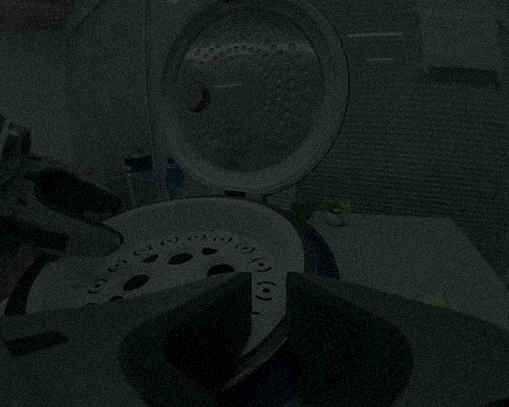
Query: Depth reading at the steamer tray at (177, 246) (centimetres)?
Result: 23.1 cm
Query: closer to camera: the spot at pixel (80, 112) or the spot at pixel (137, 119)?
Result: the spot at pixel (137, 119)
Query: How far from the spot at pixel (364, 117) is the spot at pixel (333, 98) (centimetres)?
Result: 68.4 cm
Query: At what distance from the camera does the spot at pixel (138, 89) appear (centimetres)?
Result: 136.4 cm
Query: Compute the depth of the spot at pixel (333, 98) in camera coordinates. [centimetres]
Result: 20.1 cm
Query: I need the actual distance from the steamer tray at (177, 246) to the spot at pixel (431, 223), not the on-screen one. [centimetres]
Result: 67.4 cm
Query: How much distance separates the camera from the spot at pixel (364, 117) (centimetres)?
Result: 74.2 cm
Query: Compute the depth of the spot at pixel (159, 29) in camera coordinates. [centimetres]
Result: 107.3 cm
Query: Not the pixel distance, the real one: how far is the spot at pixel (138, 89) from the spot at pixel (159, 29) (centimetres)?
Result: 47.4 cm
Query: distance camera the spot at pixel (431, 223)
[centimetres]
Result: 52.9 cm
